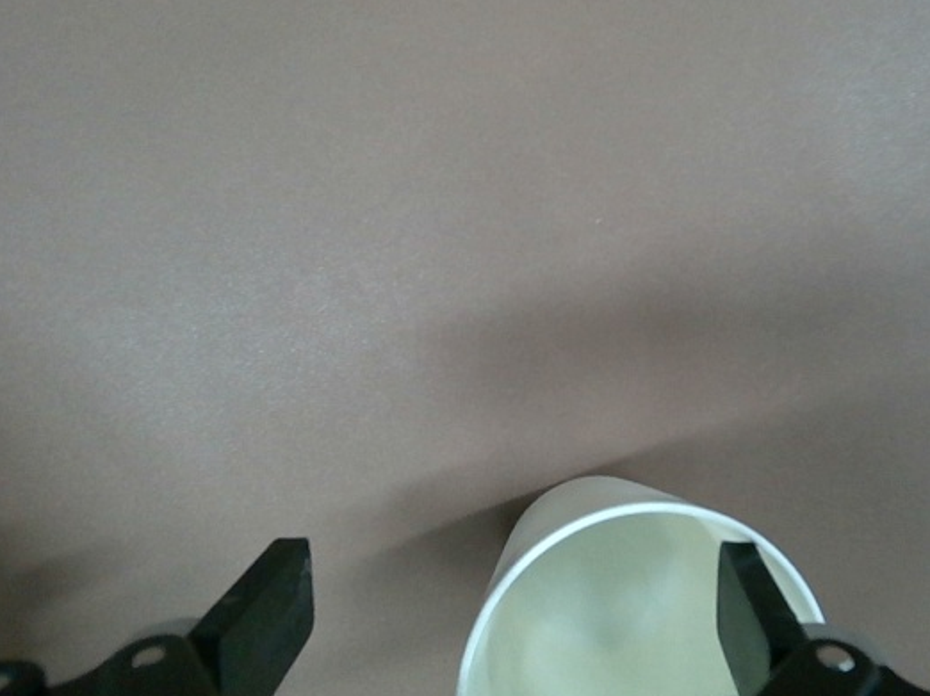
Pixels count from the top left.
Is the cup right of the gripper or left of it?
Right
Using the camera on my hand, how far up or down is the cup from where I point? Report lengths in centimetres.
Down 4 centimetres
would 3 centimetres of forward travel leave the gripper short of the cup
Yes
